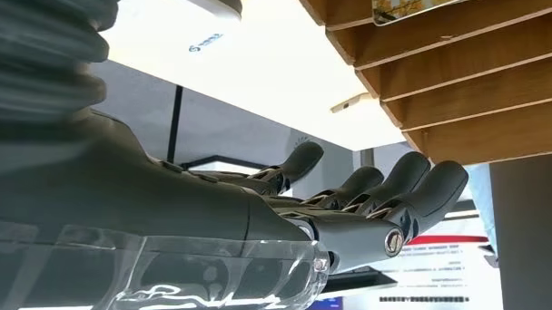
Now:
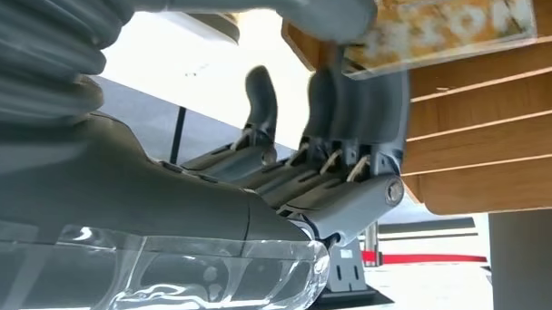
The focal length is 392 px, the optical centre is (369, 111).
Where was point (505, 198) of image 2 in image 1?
[506, 147]
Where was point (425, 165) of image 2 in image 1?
[430, 118]
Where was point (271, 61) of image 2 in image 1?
[271, 34]
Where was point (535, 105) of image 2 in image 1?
[533, 50]
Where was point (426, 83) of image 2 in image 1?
[432, 32]
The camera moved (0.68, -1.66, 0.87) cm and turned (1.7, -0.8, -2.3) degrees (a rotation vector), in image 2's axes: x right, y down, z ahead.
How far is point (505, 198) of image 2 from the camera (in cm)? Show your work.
Match in image 1: (506, 147)
Lens distortion: small
With the camera's turn undone = (506, 147) rotated by (-1.7, 0.8, 2.3) degrees = (511, 165)
Disparity in y = 165 - 198 = -33 px
Pixels from centre = 165 - 111 = 54 px
Depth = (focal length · move down - pixels from centre · move ahead) / disparity = (392 · (-1.66) - 54 · 0.87) / (-33) = (-650.72 - 46.98) / (-33) = -697.7 / (-33) = 21.1 cm
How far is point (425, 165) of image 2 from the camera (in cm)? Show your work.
Match in image 1: (430, 118)
Lens distortion: small
With the camera's turn undone = (430, 118) rotated by (-1.7, 0.8, 2.3) degrees = (435, 132)
Disparity in y = 132 - 165 = -33 px
Pixels from centre = 132 - 111 = 21 px
Depth = (focal length · move down - pixels from centre · move ahead) / disparity = (392 · (-1.66) - 21 · 0.87) / (-33) = (-650.72 - 18.27) / (-33) = -668.99 / (-33) = 20.3 cm
